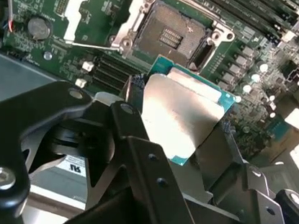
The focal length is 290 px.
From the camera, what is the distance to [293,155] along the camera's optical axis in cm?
28.8

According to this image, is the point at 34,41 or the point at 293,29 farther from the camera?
the point at 34,41

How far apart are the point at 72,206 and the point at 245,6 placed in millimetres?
217

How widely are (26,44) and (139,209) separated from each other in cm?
26.1

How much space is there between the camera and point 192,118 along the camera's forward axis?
14.8 centimetres

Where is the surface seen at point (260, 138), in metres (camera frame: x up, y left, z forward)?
(-0.031, -0.130, 0.328)

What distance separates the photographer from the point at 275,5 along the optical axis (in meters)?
0.251

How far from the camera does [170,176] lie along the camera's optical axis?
82 millimetres

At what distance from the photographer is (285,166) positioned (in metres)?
0.289

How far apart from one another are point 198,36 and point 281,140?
0.489ft

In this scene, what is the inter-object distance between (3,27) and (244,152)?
0.968 ft

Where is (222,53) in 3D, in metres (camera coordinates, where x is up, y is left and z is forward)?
(0.056, -0.072, 0.279)

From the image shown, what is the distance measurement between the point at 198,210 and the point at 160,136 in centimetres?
7.2

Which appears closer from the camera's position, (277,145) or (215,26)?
(215,26)

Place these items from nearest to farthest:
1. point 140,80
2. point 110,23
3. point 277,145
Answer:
point 140,80 → point 110,23 → point 277,145

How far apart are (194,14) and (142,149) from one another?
204mm

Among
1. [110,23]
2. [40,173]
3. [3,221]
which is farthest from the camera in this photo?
[110,23]

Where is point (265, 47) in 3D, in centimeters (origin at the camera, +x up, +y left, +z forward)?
(6.2, -11.1, 27.4)

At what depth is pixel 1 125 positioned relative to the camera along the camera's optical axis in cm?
7.7

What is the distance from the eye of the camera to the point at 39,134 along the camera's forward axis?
0.286 feet

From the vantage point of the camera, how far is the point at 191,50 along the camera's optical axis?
0.908 feet

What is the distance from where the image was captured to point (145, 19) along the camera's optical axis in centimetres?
26.3
